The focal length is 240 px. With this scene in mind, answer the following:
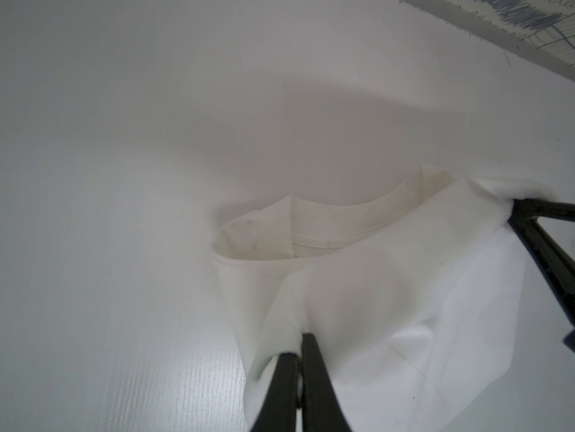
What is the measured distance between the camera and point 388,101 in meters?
0.214

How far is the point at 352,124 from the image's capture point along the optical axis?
0.207 metres

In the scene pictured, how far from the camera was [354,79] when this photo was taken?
0.206 metres

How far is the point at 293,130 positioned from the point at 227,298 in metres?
0.134

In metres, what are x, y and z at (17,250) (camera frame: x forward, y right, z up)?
(0.159, -0.166, -0.020)

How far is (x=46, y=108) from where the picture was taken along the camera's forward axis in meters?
0.158

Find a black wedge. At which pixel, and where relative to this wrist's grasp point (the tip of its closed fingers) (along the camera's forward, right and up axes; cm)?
(514, 213), offset (8.0, 16.9, 5.0)

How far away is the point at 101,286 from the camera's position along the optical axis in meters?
0.170

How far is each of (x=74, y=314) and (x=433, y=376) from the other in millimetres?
297

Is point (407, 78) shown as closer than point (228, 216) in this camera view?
No

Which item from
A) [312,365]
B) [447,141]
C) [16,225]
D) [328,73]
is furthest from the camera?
[447,141]

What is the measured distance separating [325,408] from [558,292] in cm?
20.2

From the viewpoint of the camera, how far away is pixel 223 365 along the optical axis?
19.1 cm

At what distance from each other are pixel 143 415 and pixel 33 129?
19.3 centimetres

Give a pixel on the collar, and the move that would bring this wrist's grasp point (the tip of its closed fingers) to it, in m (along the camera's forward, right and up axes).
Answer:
(296, 228), offset (0.103, 0.002, 0.039)

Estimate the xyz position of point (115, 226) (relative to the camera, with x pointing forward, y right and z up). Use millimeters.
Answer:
(170, -115, -7)

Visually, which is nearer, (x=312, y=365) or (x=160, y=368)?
(x=312, y=365)

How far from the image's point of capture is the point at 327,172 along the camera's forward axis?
20.3cm

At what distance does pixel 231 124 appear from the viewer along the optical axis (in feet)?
0.603
